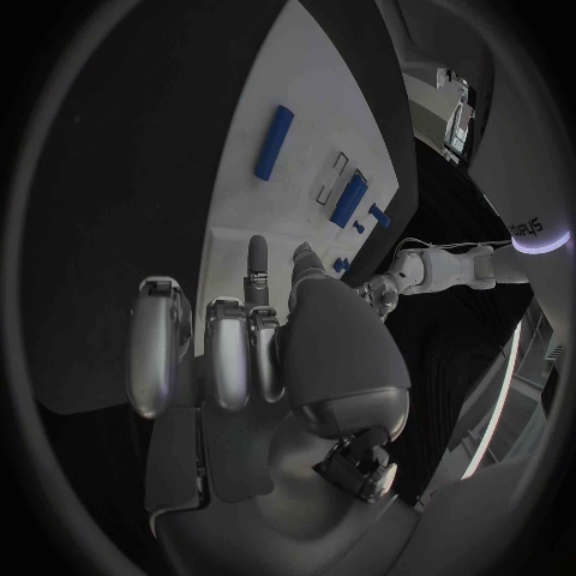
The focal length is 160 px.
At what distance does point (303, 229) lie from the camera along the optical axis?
0.22 metres

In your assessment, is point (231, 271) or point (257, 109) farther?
point (231, 271)

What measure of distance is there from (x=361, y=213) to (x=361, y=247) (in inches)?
5.67

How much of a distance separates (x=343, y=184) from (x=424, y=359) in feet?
3.58

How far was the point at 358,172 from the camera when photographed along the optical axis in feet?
0.57

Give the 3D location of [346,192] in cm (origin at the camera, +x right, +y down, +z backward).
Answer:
(8.1, -9.8, -18.6)

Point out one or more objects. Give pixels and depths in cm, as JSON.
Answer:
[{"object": "rod", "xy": [273, 142], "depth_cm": 10.6}, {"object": "board", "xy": [228, 240], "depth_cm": 14.5}]

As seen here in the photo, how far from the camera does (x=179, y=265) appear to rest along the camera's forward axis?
0.475ft

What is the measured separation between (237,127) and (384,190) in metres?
0.31

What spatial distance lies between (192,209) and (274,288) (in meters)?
0.16

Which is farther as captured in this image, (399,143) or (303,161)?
(399,143)

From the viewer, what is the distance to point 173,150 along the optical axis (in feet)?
0.28

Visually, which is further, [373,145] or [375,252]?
[375,252]

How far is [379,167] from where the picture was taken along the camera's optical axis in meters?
0.22

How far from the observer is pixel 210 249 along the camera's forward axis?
0.14 meters

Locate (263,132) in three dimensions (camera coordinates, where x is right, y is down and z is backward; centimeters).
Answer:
(-1.7, -10.2, -10.9)

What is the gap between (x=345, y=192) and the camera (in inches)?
7.35

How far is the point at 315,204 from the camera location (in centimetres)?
19.9
